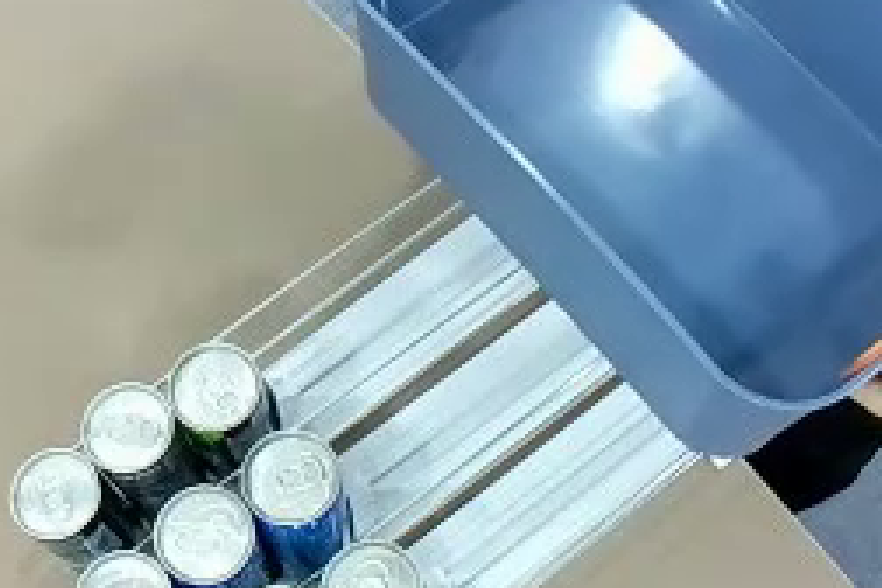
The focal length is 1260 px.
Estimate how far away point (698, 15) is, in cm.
59.9
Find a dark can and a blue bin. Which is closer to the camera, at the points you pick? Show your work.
Dark can: at (222, 400), depth ≈ 68.3 cm
Blue bin: at (649, 61), depth ≈ 59.8 cm
Depths: 59.8 < 68.3
Closer: blue bin
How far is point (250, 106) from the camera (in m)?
0.891
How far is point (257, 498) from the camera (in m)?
0.644
